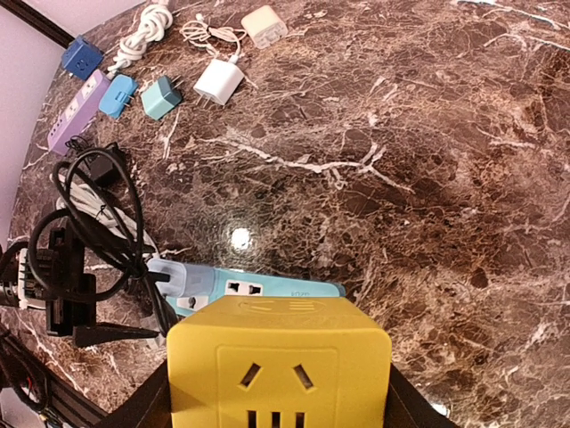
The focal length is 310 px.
- Report the depth difference of point (484, 149) with respect to the cube at (277, 365). Round it. Don't use digits.
- Fifteen centimetres.
- Is point (191, 122) more remote from the camera than point (309, 149)?
- Yes.
- How far do you reckon the cube at (277, 365) is from point (90, 337)? Round it. Don't use digits.
- Twenty-three centimetres.
- Which is the far one, point (90, 337) or point (325, 89)?
- Point (325, 89).
- From where this photo was taken, how far away is point (225, 222)? Round it. Don't use digits.
- Thirty centimetres.
